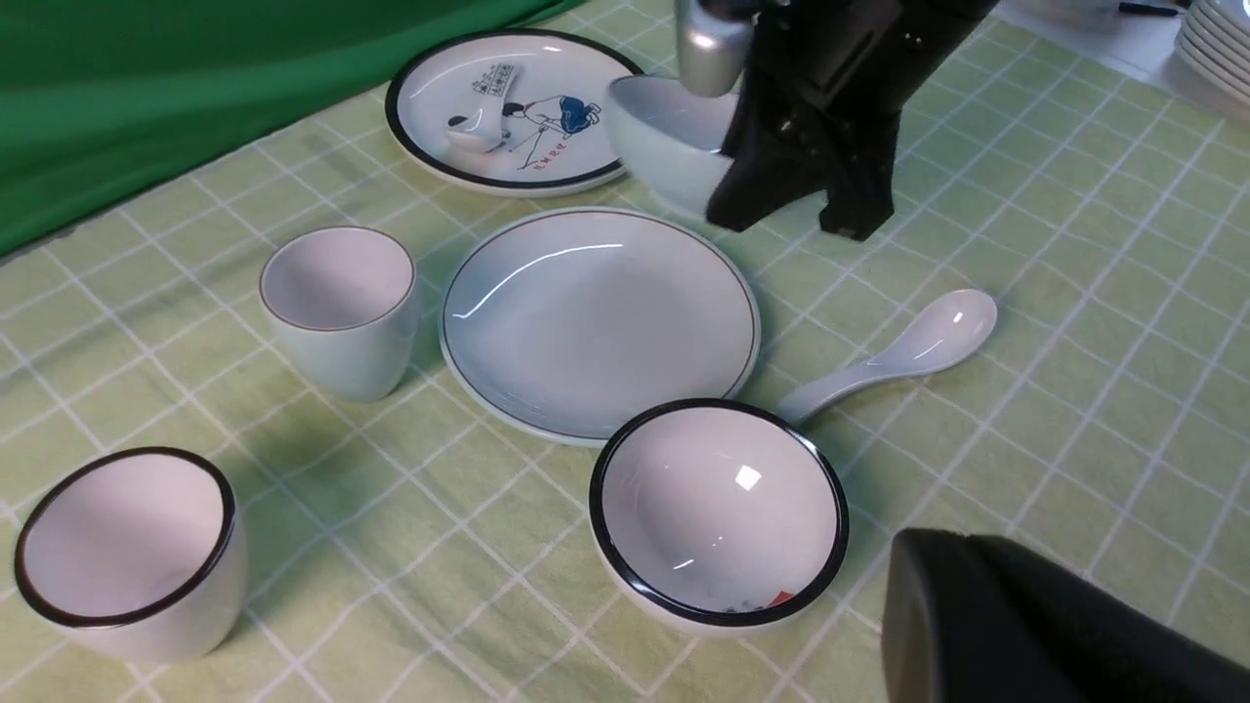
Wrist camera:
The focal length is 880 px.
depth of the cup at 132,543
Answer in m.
About 0.363m.
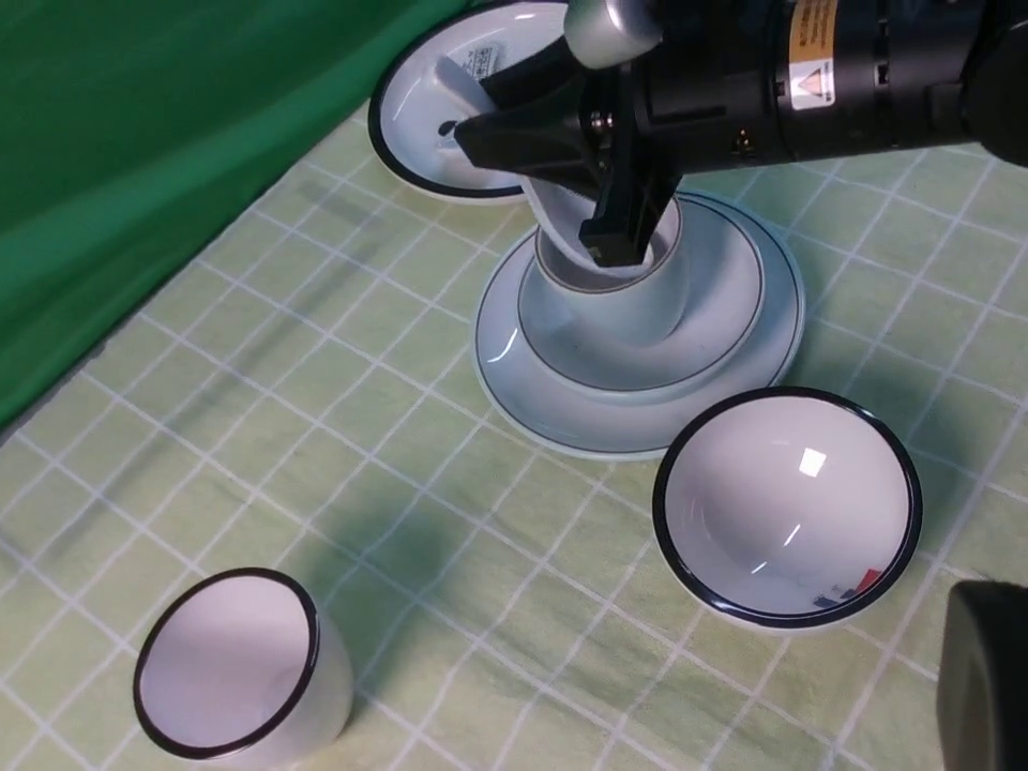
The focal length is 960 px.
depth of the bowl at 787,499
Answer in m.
About 0.444m.
